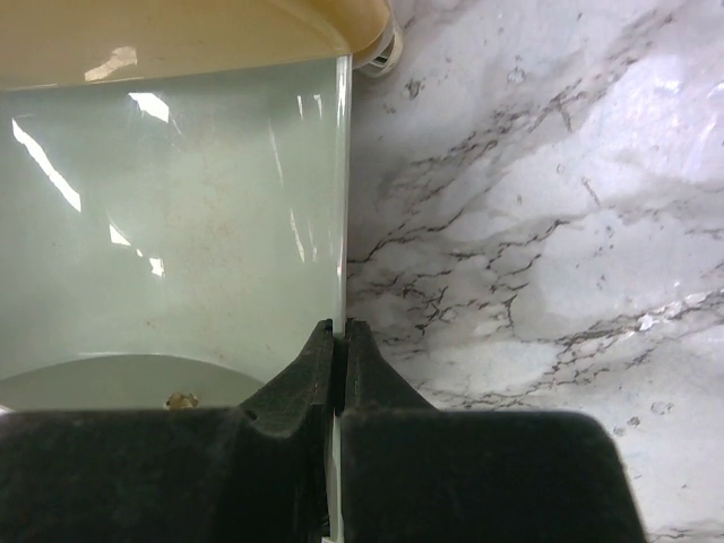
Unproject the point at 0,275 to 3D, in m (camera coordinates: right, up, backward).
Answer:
(-0.196, 0.000, -0.235)

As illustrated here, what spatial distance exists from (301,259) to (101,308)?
0.430 feet

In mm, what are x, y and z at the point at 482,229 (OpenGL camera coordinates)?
(50, 19, -189)

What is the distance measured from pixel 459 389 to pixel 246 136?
155 mm

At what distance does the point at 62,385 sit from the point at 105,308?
0.046m

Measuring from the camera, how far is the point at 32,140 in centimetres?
22.5

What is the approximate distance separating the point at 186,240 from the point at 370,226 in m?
0.100

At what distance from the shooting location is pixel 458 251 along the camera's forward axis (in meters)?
0.195

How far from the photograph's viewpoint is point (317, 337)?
0.127m

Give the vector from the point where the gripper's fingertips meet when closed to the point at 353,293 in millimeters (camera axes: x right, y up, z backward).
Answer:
(0, 10, -71)

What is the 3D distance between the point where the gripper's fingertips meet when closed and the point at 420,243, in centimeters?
6.9

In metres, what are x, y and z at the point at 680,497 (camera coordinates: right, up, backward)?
(0.134, -0.094, -0.186)

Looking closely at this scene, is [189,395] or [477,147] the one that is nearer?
[477,147]

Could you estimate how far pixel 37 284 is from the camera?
24.5cm

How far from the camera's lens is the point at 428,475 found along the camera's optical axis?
0.103 feet

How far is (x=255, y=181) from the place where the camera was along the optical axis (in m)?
0.208

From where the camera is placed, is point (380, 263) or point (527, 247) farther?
point (380, 263)

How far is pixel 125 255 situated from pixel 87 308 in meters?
0.040

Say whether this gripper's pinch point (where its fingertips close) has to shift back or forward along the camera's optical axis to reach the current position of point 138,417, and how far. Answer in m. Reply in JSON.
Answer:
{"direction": "back", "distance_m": 0.114}

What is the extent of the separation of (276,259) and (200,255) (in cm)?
4.6

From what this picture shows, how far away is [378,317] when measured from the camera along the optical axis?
21.8 cm

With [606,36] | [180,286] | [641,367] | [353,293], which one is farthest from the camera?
[180,286]

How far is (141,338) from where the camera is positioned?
10.04 inches

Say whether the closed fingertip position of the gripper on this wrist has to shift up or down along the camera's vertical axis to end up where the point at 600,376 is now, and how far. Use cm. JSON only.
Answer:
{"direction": "down", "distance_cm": 2.3}

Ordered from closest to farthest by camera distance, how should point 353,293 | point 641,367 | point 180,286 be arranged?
1. point 641,367
2. point 353,293
3. point 180,286

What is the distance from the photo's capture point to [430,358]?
0.213m

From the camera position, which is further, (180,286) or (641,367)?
(180,286)
